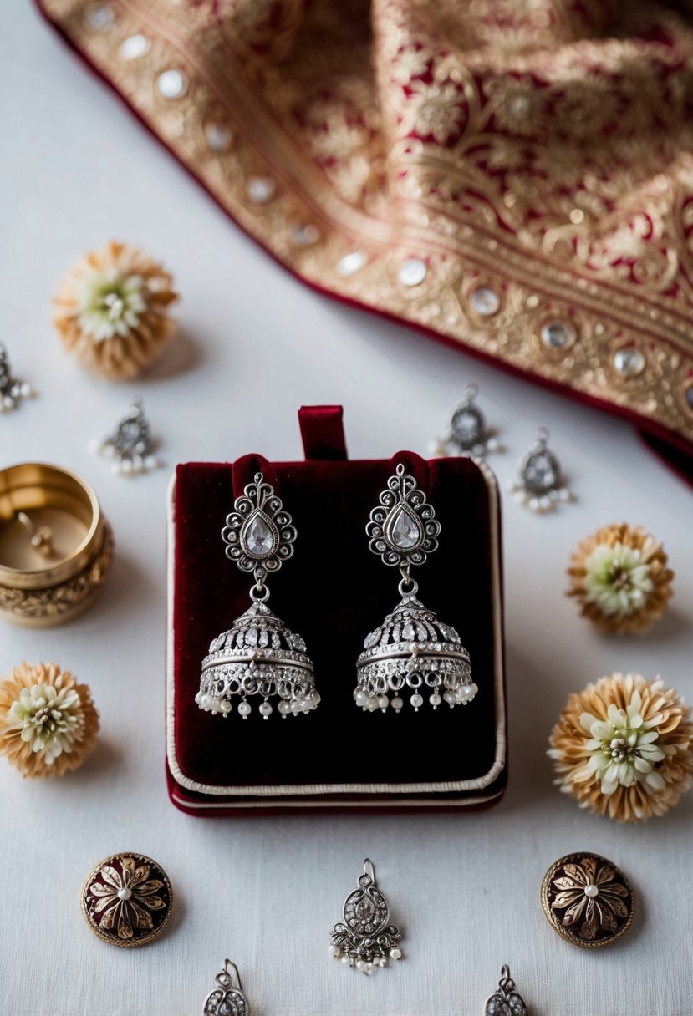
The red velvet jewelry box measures 0.09 meters across.
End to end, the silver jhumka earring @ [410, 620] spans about 0.06 meters.
